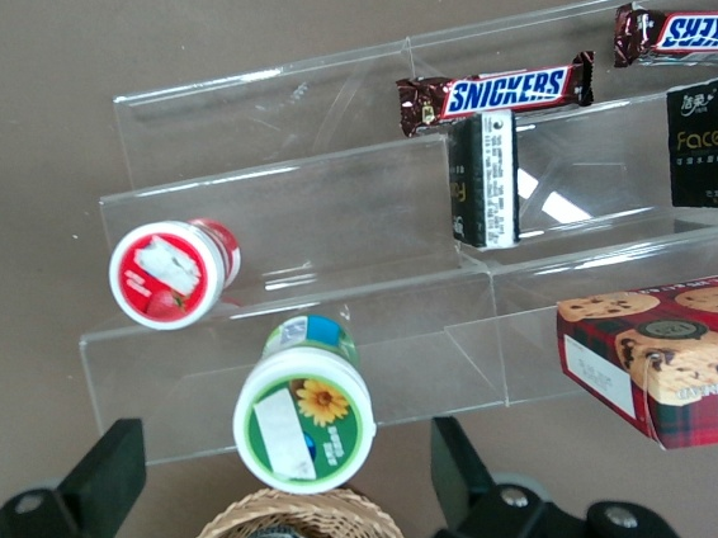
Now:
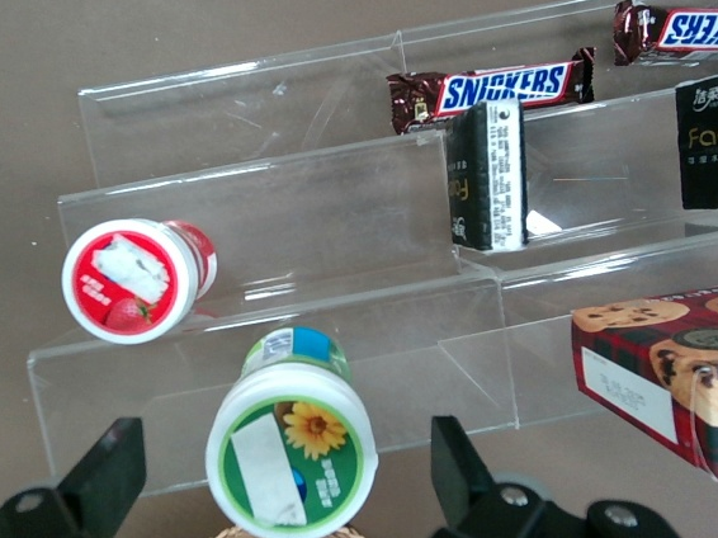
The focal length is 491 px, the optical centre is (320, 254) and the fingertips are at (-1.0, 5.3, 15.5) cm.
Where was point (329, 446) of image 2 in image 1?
[334, 415]
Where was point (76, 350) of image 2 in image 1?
[121, 335]
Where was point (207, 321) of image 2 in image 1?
[233, 309]
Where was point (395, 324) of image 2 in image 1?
[398, 313]
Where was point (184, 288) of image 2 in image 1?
[213, 282]
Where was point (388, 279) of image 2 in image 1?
[395, 272]
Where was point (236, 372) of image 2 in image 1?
[258, 354]
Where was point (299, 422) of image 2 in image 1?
[309, 395]
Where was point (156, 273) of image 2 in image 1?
[189, 269]
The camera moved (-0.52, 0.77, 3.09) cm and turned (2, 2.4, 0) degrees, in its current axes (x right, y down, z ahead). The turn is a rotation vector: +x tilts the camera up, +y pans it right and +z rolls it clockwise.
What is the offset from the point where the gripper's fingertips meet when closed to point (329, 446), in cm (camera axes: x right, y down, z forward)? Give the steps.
Match in image 1: (334, 415)
Lens distortion: small
Without the rotation = (334, 415) rotated by (-2, -2.4, 0) degrees = (313, 434)
Disparity in x = 313 - 329 = -16 px
Pixels from centre = 313 - 320 = -7 px
Depth = (focal length · move right - pixels from centre · move ahead) / disparity = (491 · (-0.52) - (-7) · 3.09) / (-16) = (-255.32 - (-21.63)) / (-16) = -233.69 / (-16) = 14.6 cm
Right of the camera = (x - centre x) · depth / focal length = (329 - 320) · 14.6 / 491 = 0.3 cm
Down from the camera = (y - centre y) · depth / focal length = (446 - 254) · 14.6 / 491 = 5.7 cm
From the fingertips = (right, down, depth) - fingertips = (0.3, 5.7, 14.6) - (-1.0, 5.3, 15.5) = (1.3, 0.4, -0.9) cm
Is that point where the fingertips would close? yes
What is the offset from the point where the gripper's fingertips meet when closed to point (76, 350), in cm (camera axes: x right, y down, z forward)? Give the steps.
Match in image 1: (121, 335)
Lens distortion: small
Without the rotation = (121, 335) rotated by (-2, -2.4, 0) degrees = (95, 354)
Disparity in x = 95 - 76 = 19 px
Pixels from centre = 95 - 320 = -225 px
Depth = (focal length · move right - pixels from centre · move ahead) / disparity = (491 · (-0.52) - (-225) · 3.09) / 19 = (-255.32 - (-695.25)) / 19 = 439.93 / 19 = 23.2 cm
Right of the camera = (x - centre x) · depth / focal length = (76 - 320) · 23.2 / 491 = -11.5 cm
Down from the camera = (y - centre y) · depth / focal length = (350 - 254) · 23.2 / 491 = 4.5 cm
From the fingertips = (right, down, depth) - fingertips = (-11.5, 4.5, 23.2) - (-1.0, 5.3, 15.5) = (-10.5, -0.8, 7.7) cm
Is that point where the fingertips would close? no
